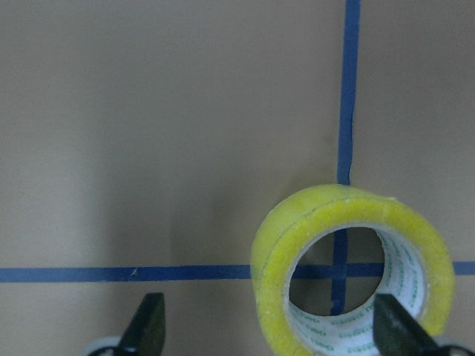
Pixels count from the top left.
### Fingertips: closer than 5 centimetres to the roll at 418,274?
No.

